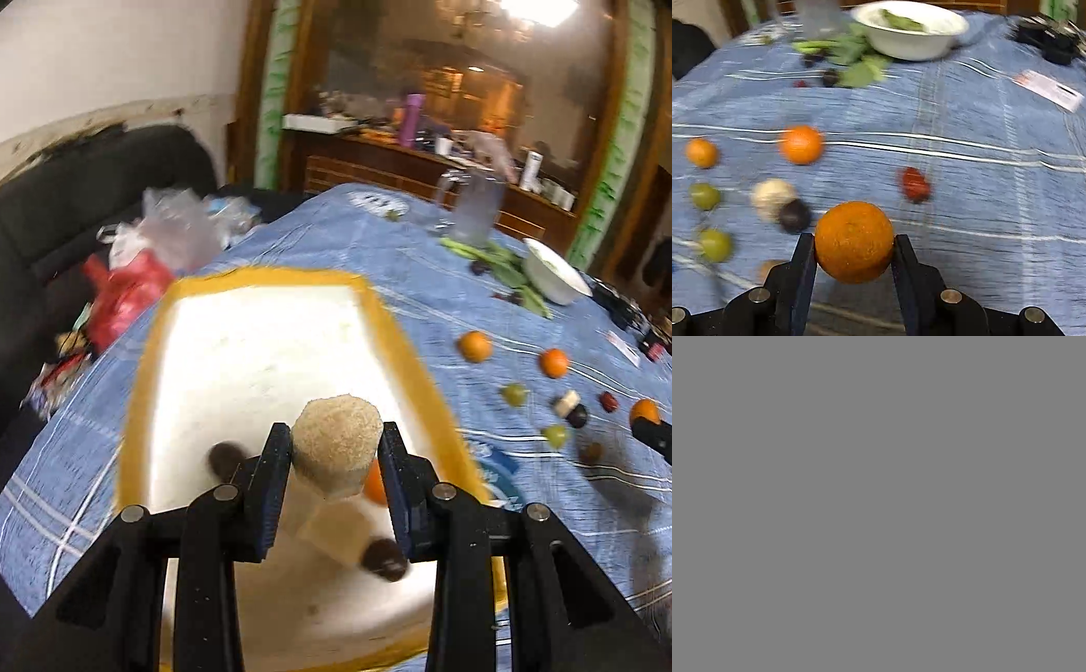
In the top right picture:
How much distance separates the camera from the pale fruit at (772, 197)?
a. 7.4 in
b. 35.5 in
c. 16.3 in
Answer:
a
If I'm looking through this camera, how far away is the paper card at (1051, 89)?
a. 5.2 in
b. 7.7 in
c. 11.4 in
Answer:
c
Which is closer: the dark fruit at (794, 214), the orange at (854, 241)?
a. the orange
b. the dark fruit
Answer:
a
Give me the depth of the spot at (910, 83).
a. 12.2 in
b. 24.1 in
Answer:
a
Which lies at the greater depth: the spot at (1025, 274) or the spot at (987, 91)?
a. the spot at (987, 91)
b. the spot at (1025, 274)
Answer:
a
